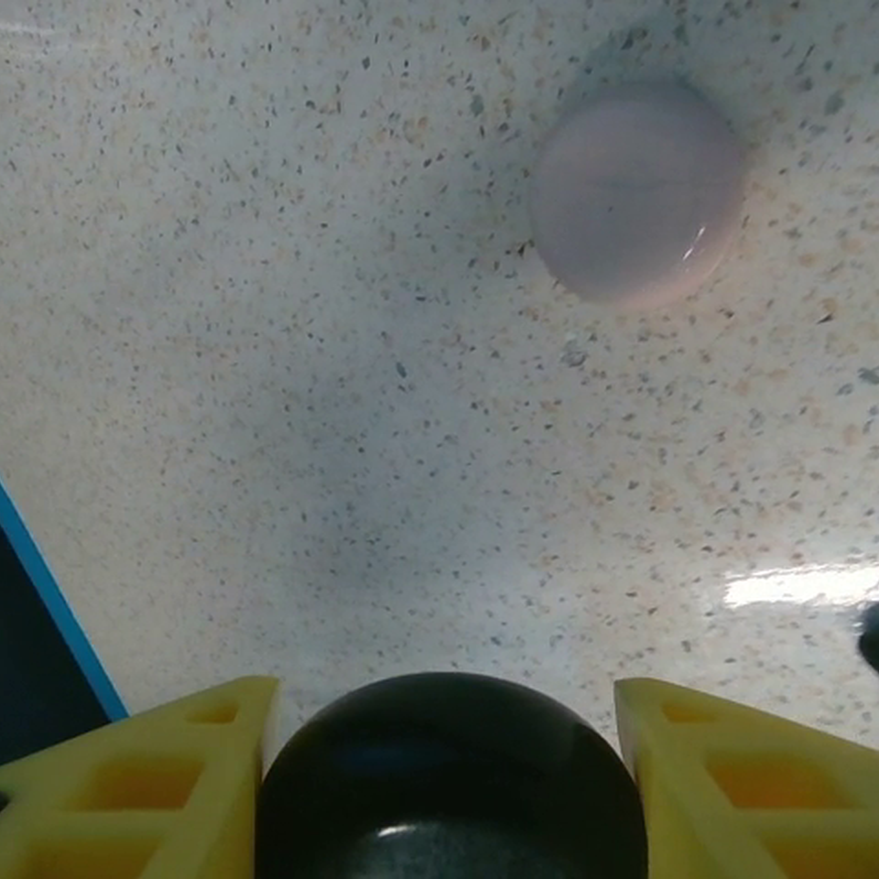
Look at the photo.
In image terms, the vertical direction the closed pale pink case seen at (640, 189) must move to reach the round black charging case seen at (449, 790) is down.
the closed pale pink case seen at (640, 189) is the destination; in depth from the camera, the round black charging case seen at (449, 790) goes farther
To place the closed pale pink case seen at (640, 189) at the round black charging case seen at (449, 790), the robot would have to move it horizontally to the left in the image.
